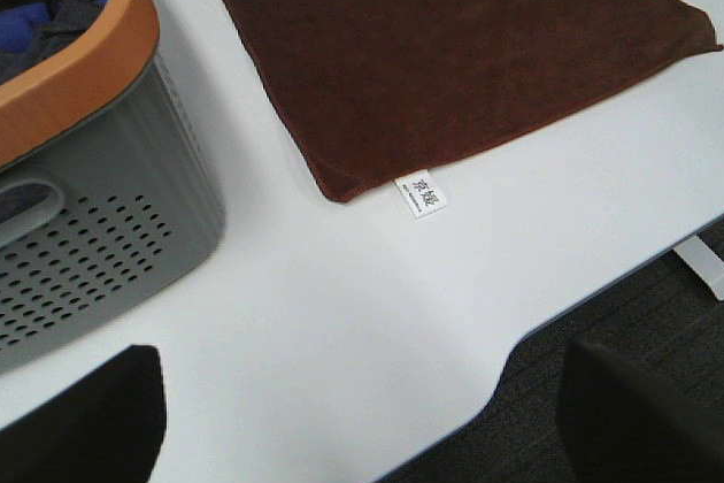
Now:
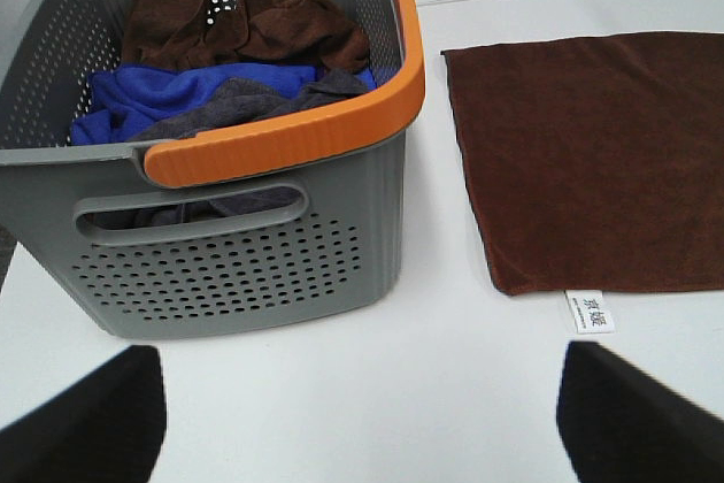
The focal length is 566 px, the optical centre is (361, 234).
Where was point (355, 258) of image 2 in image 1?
[160, 225]
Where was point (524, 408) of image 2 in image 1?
[385, 311]
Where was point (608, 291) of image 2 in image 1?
[433, 167]
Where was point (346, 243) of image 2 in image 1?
[140, 214]
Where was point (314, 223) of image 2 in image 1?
[88, 209]
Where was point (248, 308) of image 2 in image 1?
[59, 319]
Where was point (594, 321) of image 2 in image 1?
[427, 201]
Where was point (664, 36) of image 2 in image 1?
out of view
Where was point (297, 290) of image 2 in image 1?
[107, 281]
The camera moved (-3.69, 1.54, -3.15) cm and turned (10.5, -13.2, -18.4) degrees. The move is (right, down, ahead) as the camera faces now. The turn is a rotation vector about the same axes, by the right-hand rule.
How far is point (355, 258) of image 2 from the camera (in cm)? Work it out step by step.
Match in image 1: (160, 225)
Lens distortion: small
Without the rotation = (160, 225) rotated by (-10.5, 13.2, 18.4) degrees = (292, 286)
Disparity in x = 292 − 355 = -63 px
Pixels from centre = 292 − 361 = -69 px
Depth = (focal length × move right − pixels from centre × move ahead) ÷ disparity = (566 × (-3.69) − (-69) × (-3.15)) ÷ (-63) = (-2088.54 − 217.35) ÷ (-63) = -2305.89 ÷ (-63) = 36.6 cm
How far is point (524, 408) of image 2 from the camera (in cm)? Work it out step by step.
Match in image 1: (385, 311)
Lens distortion: small
Without the rotation = (385, 311) rotated by (-10.5, 13.2, 18.4) degrees = (476, 450)
Disparity in x = 476 − 524 = -48 px
Pixels from centre = 476 − 361 = 115 px
Depth = (focal length × move right − pixels from centre × move ahead) ÷ disparity = (566 × (-3.69) − 115 × (-3.15)) ÷ (-48) = (-2088.54 − (-362.25)) ÷ (-48) = -1726.29 ÷ (-48) = 36.0 cm
